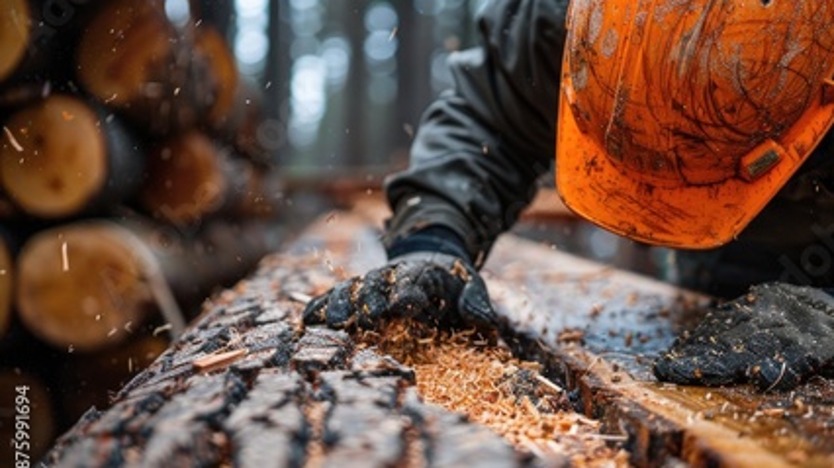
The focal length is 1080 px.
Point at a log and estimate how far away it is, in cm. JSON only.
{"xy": [126, 277], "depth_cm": 171.7}
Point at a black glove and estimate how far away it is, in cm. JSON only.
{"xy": [786, 339], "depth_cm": 109.6}
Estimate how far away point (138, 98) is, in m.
1.853
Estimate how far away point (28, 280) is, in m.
1.641
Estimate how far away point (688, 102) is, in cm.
112.9
